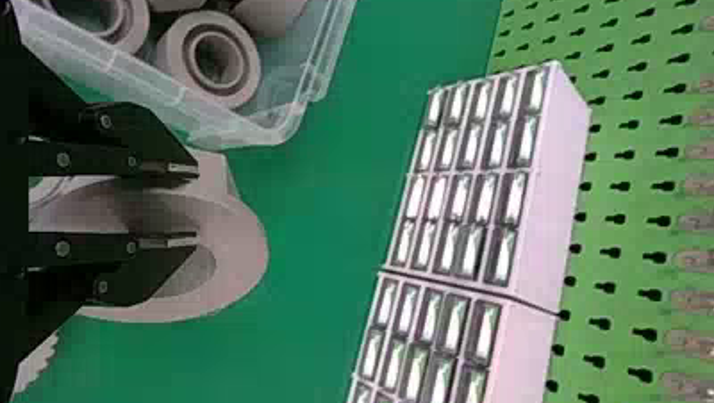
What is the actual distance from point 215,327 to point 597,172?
58.8 cm

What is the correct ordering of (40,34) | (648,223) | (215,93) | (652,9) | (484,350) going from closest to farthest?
(40,34), (215,93), (484,350), (648,223), (652,9)

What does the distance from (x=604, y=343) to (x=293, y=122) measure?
1.616 feet

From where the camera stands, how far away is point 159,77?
0.28 m

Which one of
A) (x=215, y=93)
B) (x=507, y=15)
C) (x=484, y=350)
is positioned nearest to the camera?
(x=215, y=93)

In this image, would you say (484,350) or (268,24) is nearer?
(268,24)

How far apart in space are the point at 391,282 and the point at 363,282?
0.04 metres

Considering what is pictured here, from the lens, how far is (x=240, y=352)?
47.3 cm

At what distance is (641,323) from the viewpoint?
1.609 feet

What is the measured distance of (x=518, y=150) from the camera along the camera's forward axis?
525 mm

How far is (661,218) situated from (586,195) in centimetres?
9.9

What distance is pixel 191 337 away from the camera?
434 millimetres

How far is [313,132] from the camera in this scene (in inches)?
21.35

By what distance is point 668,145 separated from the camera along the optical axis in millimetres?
538

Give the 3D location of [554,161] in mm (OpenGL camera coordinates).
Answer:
(275, 56, -540)

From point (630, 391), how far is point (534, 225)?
9.16 inches

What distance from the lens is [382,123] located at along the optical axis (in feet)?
2.06

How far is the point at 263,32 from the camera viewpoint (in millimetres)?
434

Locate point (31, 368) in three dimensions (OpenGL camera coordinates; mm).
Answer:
(-265, -136, -305)

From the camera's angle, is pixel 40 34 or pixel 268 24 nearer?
pixel 40 34

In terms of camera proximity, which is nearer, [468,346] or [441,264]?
[468,346]

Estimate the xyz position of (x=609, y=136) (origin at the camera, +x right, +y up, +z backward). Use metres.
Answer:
(0.390, 0.101, -0.597)

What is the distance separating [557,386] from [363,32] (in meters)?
0.59
